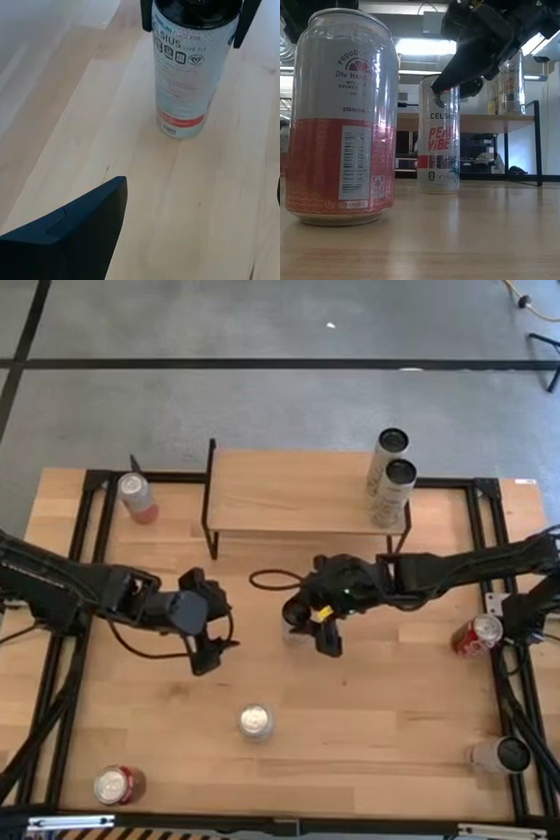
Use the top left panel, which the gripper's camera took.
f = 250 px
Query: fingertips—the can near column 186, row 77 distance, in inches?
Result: About 3.9 inches straight-line.
